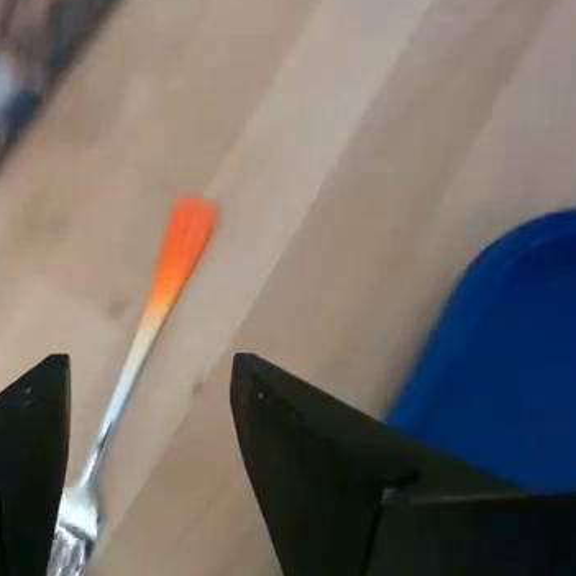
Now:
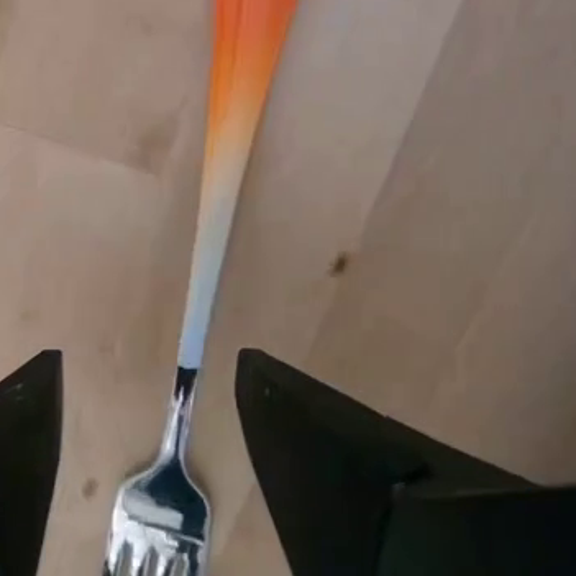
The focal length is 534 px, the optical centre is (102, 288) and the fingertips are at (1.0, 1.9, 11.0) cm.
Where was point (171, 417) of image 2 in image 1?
[91, 457]
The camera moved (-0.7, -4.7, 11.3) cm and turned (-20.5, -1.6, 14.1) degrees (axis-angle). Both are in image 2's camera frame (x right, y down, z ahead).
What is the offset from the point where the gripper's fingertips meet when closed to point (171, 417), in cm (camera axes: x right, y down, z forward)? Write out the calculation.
Same point in image 1: (91, 457)
Lens distortion: small
Without the rotation = (91, 457) rotated by (20.5, 1.6, -14.1) degrees = (123, 258)
Disparity in y = 258 - 417 = -159 px
Pixels from centre = 258 - 288 = -30 px
Depth = (focal length * move down - pixels from centre * move ahead) / disparity = (534 * (-4.7) - (-30) * 11.3) / (-159) = (-2509.8 - (-339)) / (-159) = -2170.8 / (-159) = 13.7 cm
Right of the camera = (x - centre x) * depth / focal length = (171 - 102) * 13.7 / 534 = 1.8 cm
Down from the camera = (y - centre y) * depth / focal length = (417 - 288) * 13.7 / 534 = 3.3 cm
Offset = (right, down, depth) - fingertips = (1.8, 3.3, 13.7) - (1.0, 1.9, 11.0) = (0.8, 1.4, 2.7) cm
If I closed now, would that point be between the fingertips? no
